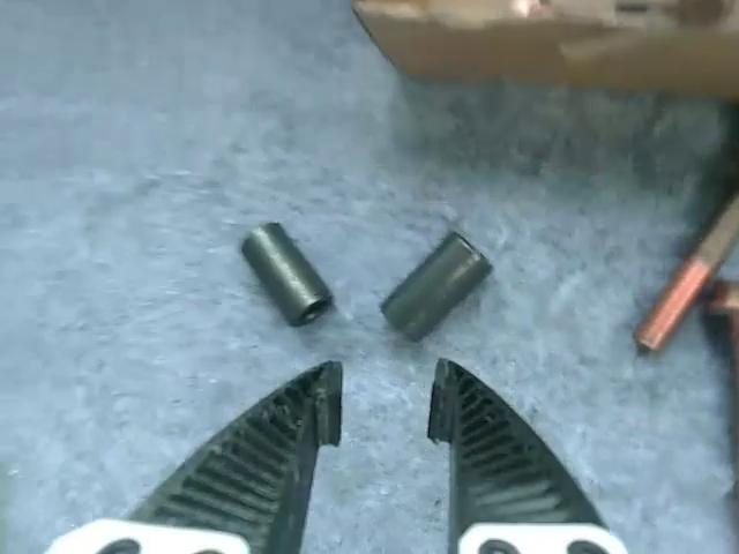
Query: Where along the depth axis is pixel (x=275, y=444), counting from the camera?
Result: 97 millimetres
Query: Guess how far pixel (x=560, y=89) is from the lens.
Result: 164 millimetres
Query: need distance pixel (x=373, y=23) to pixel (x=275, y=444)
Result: 111 millimetres
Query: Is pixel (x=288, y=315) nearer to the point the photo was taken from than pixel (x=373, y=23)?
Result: no
